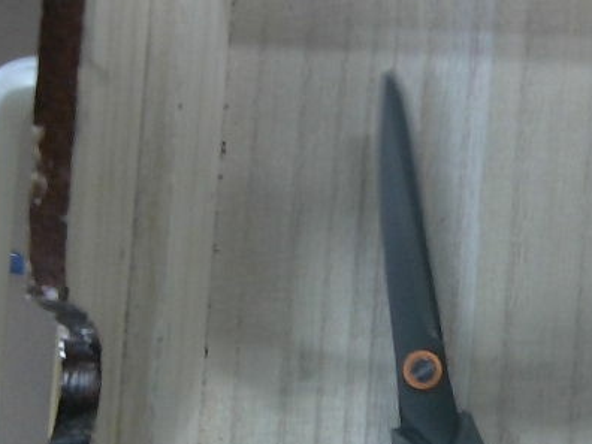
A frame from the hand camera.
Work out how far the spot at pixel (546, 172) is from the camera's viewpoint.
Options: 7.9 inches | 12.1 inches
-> 7.9 inches
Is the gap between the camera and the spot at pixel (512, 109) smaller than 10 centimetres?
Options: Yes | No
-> No
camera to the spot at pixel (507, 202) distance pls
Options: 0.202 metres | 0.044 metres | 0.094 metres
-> 0.202 metres
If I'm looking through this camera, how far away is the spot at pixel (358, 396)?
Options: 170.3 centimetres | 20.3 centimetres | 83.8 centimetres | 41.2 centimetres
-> 20.3 centimetres
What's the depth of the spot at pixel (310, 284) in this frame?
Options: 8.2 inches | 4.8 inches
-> 8.2 inches
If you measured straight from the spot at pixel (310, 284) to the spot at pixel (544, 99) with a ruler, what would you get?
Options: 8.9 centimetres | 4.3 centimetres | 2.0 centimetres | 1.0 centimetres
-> 8.9 centimetres
